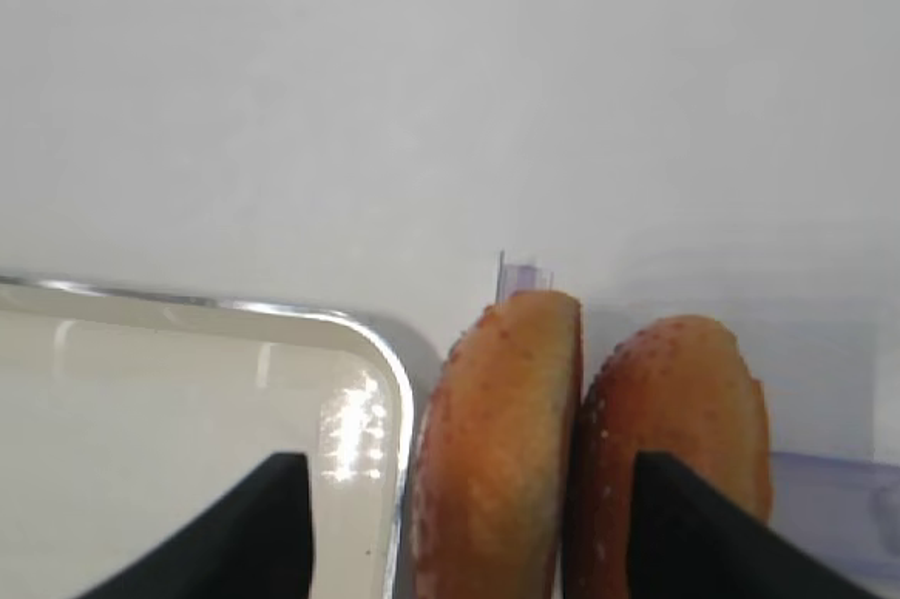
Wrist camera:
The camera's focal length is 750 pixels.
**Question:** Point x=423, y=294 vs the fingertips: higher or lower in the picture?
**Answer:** higher

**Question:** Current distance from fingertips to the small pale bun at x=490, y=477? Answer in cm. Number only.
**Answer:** 0.5

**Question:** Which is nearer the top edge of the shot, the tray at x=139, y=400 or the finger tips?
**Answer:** the tray at x=139, y=400

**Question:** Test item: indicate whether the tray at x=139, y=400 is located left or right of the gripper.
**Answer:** left

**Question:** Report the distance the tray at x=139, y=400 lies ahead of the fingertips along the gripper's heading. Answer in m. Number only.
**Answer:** 0.116

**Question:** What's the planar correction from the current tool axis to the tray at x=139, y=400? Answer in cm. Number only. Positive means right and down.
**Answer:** (-10.6, 3.7)

